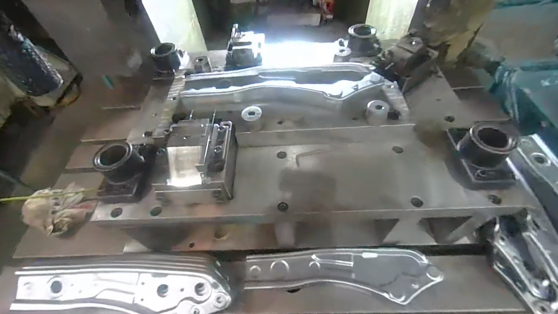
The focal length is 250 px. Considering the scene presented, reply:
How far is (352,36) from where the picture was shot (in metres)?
0.689

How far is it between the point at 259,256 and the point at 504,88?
6.794ft

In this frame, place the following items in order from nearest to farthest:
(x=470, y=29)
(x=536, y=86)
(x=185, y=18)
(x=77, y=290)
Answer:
(x=77, y=290) < (x=470, y=29) < (x=185, y=18) < (x=536, y=86)

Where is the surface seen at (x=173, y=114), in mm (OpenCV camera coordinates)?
(-239, -95, 576)

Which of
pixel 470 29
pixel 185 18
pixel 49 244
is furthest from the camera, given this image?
pixel 185 18

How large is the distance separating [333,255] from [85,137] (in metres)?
0.909

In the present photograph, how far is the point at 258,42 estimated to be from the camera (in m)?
0.691

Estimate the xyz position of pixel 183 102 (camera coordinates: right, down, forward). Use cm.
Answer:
(-22.1, -12.7, 59.1)

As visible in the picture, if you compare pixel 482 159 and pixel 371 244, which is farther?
pixel 371 244

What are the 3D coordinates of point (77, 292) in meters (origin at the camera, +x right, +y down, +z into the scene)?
(-0.399, 0.269, 0.505)

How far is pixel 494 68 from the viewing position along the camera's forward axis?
1.773m

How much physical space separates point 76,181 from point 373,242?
35.75 inches

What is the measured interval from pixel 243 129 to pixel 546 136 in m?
1.845

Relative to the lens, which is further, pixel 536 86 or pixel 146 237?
pixel 536 86

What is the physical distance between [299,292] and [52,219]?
26.77 inches

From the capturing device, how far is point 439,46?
967mm

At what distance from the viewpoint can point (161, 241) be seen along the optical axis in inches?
23.10

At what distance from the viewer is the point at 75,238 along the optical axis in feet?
2.351

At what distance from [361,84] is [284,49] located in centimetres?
31.0

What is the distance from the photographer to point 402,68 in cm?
59.9

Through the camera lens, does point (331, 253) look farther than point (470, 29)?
No

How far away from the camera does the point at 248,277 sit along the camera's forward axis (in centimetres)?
59.4

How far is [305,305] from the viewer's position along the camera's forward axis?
579mm
